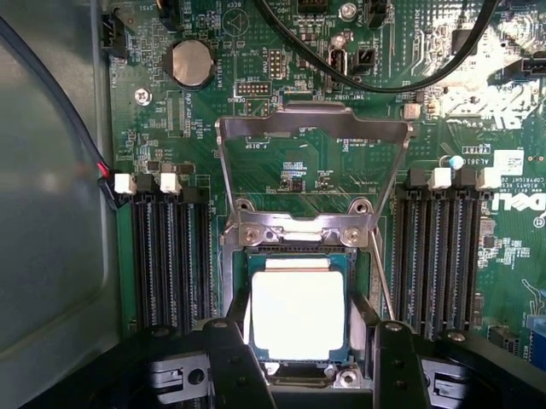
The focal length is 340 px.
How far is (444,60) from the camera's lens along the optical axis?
14.9 centimetres

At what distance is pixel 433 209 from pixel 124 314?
0.521ft

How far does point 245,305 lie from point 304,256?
3.7 centimetres

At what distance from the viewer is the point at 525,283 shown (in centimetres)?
15.8

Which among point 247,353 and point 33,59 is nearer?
point 247,353

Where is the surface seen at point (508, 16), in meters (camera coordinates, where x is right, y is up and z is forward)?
(0.103, 0.084, 0.146)

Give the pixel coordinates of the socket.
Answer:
(299, 232)

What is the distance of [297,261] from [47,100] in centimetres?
11.6

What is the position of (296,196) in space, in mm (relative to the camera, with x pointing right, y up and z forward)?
(11, 6, 159)

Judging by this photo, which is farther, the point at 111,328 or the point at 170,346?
the point at 111,328

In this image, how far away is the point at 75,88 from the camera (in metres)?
0.138

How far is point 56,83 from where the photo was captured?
12.2 centimetres

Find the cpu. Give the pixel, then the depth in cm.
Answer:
[299, 313], 13.8 cm

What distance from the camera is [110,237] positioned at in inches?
6.36

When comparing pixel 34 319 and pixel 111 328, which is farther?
pixel 111 328

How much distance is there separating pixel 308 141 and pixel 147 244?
9.2 cm

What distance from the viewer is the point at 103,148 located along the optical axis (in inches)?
6.15

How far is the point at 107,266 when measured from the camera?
161 millimetres

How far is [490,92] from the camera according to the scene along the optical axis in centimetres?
14.9

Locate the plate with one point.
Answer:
[311,123]
